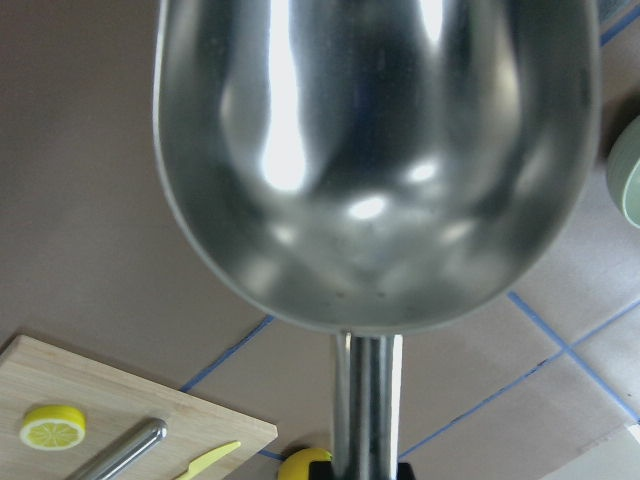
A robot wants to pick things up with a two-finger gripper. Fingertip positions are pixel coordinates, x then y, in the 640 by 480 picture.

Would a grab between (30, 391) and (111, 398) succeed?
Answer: No

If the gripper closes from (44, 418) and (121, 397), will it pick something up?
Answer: No

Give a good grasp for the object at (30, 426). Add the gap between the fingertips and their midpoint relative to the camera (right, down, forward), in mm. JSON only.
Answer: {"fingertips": [[10, 422], [96, 425]], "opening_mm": 80, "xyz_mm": [-277, 193, 480]}

